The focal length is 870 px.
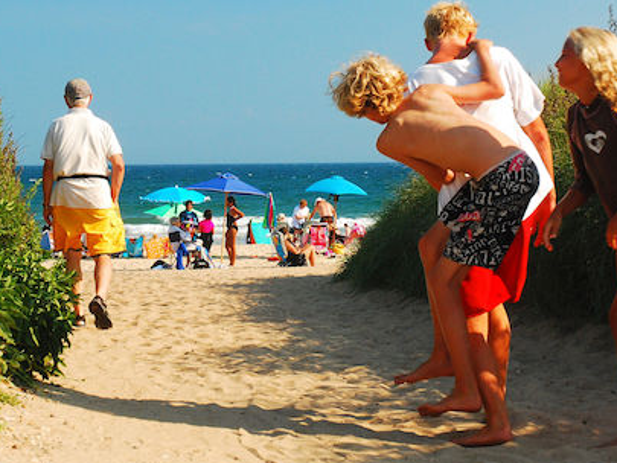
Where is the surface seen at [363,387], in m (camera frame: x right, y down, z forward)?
(0.34, 0.97, 5.53)

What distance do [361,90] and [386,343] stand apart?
3569 millimetres

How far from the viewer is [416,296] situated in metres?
8.41

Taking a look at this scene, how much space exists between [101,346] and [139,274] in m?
5.30

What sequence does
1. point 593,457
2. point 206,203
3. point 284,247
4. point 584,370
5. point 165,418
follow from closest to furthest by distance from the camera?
1. point 593,457
2. point 165,418
3. point 584,370
4. point 284,247
5. point 206,203

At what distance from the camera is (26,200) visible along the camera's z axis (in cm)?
626

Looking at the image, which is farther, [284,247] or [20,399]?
[284,247]

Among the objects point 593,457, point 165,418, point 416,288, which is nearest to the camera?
point 593,457

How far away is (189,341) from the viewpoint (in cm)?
715

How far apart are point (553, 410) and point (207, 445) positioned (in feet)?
6.44

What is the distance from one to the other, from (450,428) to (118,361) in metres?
2.76

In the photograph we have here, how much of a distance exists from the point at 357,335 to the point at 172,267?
1242 centimetres

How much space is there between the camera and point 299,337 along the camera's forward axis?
288 inches

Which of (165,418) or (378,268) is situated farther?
(378,268)

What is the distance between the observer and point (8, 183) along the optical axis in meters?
8.10

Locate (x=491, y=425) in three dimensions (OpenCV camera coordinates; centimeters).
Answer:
(83, 88, 404)

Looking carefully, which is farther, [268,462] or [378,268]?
[378,268]

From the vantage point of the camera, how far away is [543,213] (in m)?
4.09

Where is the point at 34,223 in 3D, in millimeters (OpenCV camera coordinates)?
(-1994, -62, 6350)

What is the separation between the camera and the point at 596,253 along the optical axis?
590 cm

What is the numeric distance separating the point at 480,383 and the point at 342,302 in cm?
520

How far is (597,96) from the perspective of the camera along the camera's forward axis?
3.88m

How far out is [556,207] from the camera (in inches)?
158
